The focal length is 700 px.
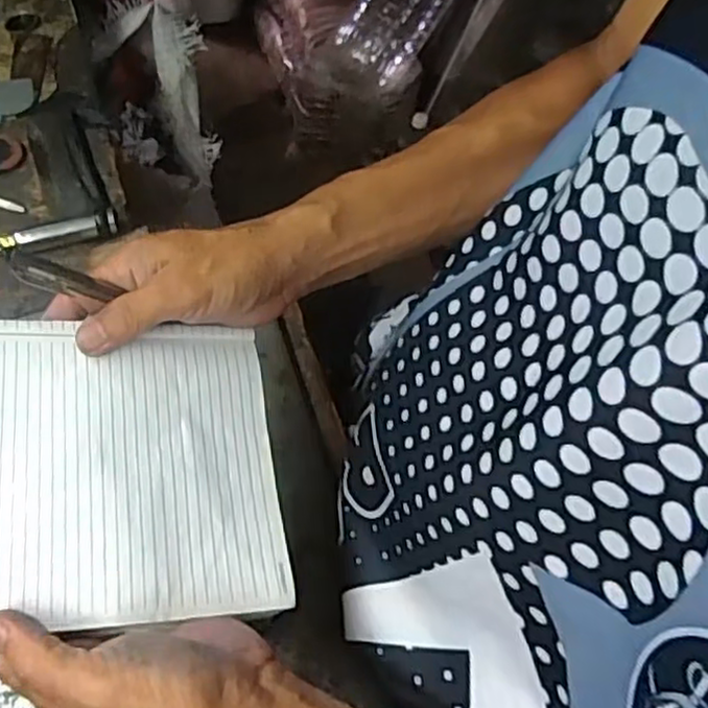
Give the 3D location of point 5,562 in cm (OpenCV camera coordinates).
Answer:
(-16.0, 9.4, 31.5)

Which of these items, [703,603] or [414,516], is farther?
[414,516]

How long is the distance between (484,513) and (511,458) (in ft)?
0.114

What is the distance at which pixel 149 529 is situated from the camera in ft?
1.153

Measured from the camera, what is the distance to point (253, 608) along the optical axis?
364 mm

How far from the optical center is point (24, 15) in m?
0.759

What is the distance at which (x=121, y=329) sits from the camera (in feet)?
1.162

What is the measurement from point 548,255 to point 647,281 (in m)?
0.053

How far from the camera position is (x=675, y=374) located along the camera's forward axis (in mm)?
243

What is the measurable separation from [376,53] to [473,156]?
1.363m

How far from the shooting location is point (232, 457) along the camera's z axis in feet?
1.262

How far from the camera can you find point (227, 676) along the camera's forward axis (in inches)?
12.11

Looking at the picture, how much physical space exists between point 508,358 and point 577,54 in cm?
18.6

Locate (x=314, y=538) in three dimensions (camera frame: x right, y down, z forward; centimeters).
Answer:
(-3.4, 11.3, 49.5)

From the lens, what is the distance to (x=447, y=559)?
377 millimetres

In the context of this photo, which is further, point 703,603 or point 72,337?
point 72,337

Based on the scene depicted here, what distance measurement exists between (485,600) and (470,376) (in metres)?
0.099

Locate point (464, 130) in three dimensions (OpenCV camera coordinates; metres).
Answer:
(0.058, -0.130, 0.407)

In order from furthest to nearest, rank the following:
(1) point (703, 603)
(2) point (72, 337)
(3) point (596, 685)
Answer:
(2) point (72, 337) → (3) point (596, 685) → (1) point (703, 603)

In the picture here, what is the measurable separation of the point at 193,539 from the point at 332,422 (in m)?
0.192

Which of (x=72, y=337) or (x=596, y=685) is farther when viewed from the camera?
(x=72, y=337)

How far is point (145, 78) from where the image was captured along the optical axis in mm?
1116

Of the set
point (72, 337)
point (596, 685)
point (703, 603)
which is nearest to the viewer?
point (703, 603)
